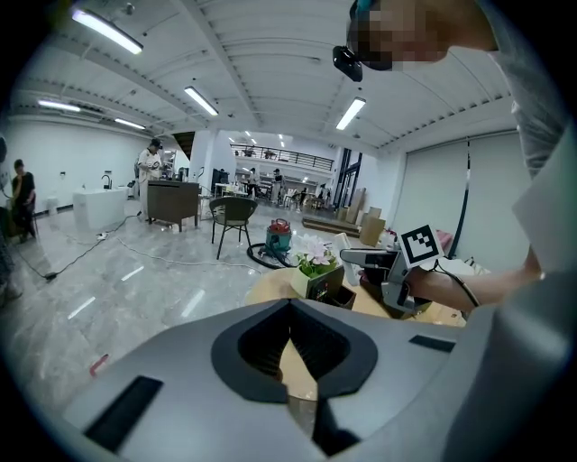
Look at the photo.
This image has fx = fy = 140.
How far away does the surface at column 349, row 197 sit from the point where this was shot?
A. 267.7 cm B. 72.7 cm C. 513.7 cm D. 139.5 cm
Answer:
C.
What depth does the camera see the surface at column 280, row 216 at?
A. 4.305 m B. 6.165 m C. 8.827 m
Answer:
A.
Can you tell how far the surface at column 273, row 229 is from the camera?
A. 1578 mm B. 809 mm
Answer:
A.
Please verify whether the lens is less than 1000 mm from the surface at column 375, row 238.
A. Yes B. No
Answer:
B.
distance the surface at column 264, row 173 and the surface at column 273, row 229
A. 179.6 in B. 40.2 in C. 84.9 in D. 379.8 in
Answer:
A.
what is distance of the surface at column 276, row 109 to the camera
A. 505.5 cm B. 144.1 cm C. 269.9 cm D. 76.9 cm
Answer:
C.
